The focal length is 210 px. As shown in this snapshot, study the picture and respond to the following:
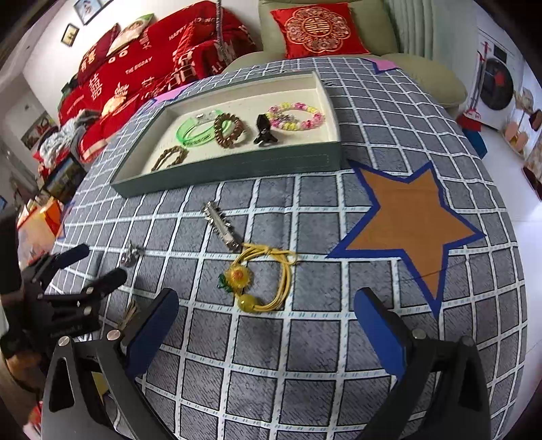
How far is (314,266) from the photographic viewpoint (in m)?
0.148

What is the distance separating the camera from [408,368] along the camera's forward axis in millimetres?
47

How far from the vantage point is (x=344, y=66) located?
333 mm

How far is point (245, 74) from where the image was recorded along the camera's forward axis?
38.9 centimetres

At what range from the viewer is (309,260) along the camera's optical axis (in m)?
0.151

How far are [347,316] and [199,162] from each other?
0.183 meters

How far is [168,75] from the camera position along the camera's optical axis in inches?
38.20

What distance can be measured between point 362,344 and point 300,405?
0.060m

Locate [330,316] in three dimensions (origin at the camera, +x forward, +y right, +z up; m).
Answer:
(0.128, 0.044, -0.058)

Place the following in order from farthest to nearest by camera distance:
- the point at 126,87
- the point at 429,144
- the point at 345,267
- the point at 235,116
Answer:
the point at 126,87
the point at 235,116
the point at 429,144
the point at 345,267

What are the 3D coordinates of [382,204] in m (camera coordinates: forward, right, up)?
(0.158, 0.101, 0.023)

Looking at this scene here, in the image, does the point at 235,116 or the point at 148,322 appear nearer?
the point at 148,322

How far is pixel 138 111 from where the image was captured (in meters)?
0.486

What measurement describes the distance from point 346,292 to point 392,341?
2.77 inches

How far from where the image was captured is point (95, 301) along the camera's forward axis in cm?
11.9

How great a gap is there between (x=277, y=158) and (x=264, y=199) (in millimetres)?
39

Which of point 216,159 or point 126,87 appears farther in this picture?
point 126,87

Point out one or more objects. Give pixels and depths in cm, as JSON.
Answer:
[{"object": "silver toothed hair clip", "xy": [222, 225], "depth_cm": 17.7}, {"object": "sunflower charm", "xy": [239, 277], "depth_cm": 15.1}]
